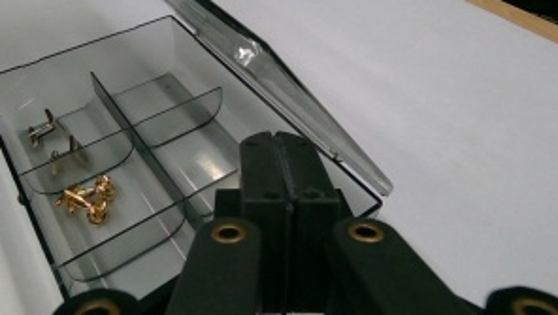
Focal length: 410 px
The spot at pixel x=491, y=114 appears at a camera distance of 28.7cm.
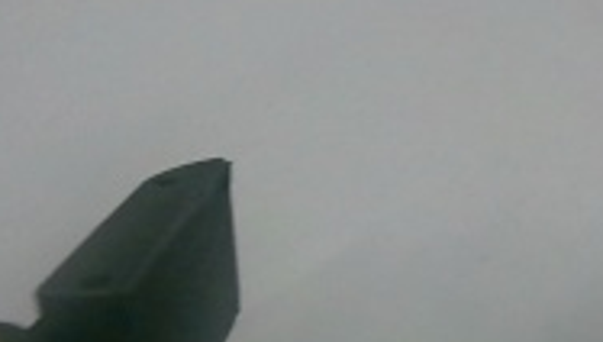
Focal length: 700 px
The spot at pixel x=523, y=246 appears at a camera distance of 15.0cm.
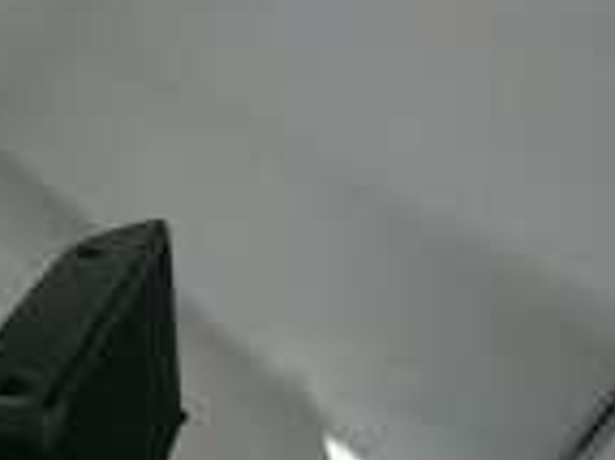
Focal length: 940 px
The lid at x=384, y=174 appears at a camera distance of 14.6cm.
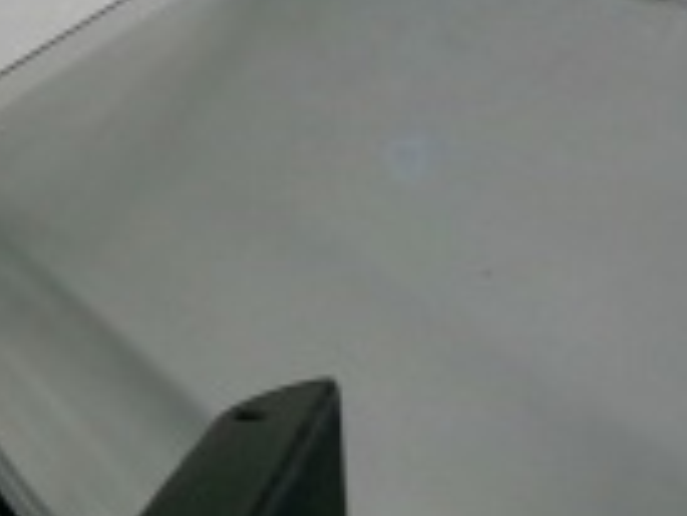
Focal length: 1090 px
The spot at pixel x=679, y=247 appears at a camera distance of 14.5cm.
